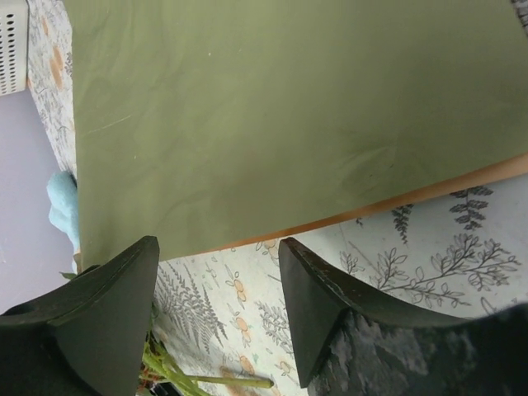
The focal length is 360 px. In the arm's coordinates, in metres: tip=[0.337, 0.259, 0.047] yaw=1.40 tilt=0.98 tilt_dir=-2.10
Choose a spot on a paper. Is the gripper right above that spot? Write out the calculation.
Paper: pixel (274, 111)
Where the gripper would land: (265, 223)
Error right in the picture ≈ -0.012 m, after correcting for the viewing angle (in raw pixels, the point is right of the landing spot)
Error up in the picture ≈ 0.047 m
Picture right, in the arm's axes = (cos(yaw), sin(yaw)) = (cos(1.40), sin(1.40)) = (0.170, 0.985)
Picture up, in the arm's axes = (-sin(yaw), cos(yaw)) = (-0.985, 0.170)
Move = error right × picture right + error up × picture up = -0.012 × (0.170, 0.985) + 0.047 × (-0.985, 0.170) = (-0.048, -0.004) m
Target = tip + move = (0.337, 0.259) + (-0.048, -0.004) = (0.289, 0.255) m
Distance to move = √((-0.048)² + (-0.004)²) = 0.048 m
Lined up (within 0.02 m)? 0.048 ≥ 0.02, so no
